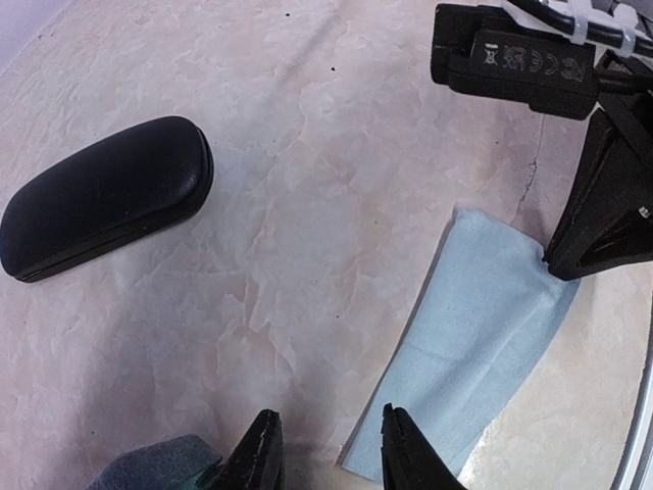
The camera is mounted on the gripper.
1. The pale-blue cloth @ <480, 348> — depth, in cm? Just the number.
15.3
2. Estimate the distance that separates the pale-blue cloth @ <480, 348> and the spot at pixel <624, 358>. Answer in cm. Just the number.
9.0
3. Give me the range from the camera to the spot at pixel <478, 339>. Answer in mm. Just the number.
154
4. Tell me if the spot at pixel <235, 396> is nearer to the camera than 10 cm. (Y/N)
N
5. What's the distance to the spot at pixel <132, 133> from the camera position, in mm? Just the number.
173
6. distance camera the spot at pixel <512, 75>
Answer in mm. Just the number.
84
